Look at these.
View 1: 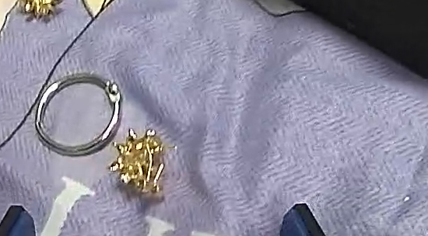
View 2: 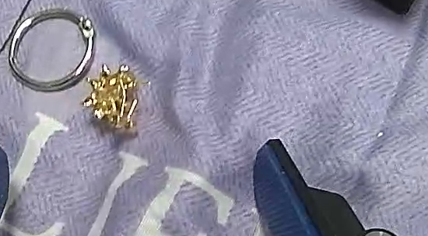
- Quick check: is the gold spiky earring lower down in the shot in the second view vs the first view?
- No
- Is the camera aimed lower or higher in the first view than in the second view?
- Higher
